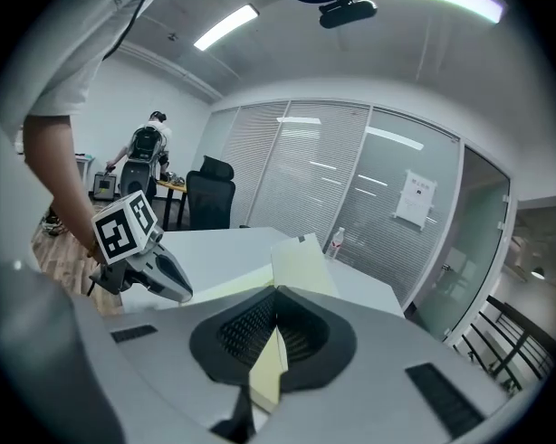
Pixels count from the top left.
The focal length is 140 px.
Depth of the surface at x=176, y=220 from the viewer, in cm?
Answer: 210.5
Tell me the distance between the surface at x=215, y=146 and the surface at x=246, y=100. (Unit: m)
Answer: 1.024
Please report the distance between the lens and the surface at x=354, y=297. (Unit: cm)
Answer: 50.5
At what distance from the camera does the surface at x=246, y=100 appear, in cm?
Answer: 192.3
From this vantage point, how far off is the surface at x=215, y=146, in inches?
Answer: 90.0
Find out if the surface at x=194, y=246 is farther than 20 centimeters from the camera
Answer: yes
